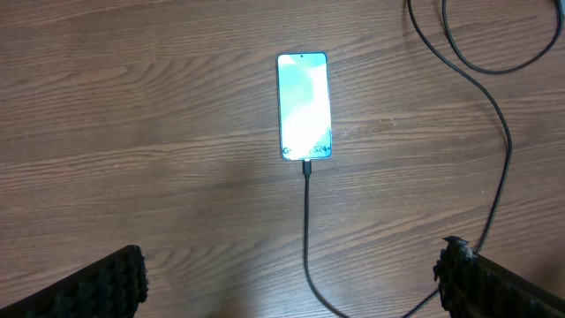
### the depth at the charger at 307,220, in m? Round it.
~0.43 metres

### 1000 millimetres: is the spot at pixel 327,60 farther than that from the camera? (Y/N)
N

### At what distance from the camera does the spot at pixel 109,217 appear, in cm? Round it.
~43 centimetres

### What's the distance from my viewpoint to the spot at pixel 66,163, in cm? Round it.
~42 centimetres

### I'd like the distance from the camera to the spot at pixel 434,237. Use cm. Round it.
~44 centimetres

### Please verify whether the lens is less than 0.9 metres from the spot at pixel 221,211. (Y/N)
Y

